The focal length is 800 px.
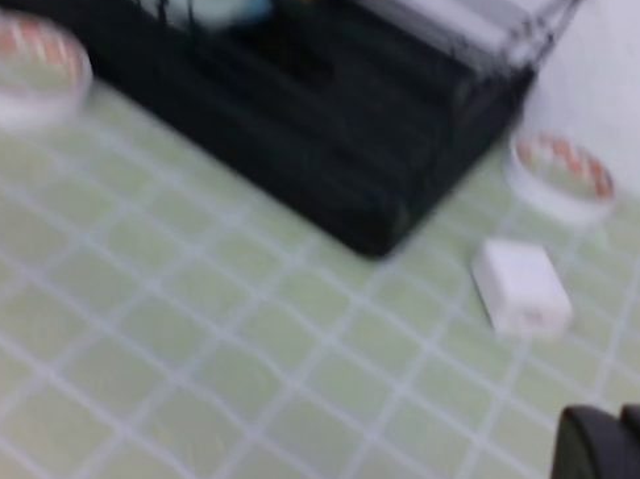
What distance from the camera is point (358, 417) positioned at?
1.367ft

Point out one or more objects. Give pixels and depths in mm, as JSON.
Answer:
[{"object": "rack", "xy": [314, 141], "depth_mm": 532}]

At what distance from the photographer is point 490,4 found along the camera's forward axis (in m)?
0.693

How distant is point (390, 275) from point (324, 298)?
0.054 m

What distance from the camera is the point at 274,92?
1.845 ft

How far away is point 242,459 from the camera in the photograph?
377 millimetres

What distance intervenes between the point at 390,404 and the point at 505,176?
263mm

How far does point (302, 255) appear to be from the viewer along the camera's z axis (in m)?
0.490

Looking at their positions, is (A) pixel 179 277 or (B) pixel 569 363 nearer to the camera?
(A) pixel 179 277

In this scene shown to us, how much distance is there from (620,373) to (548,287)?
72mm

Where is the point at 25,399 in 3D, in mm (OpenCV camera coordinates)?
(-134, 73, 362)

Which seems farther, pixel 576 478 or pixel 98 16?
pixel 98 16

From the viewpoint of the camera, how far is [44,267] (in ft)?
1.372

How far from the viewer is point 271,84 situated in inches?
22.34

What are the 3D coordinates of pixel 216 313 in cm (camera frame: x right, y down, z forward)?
(-5.7, 4.1, 43.5)

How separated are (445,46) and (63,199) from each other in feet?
1.270

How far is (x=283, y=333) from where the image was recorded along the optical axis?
44.1 centimetres

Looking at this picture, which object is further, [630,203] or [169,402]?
[630,203]
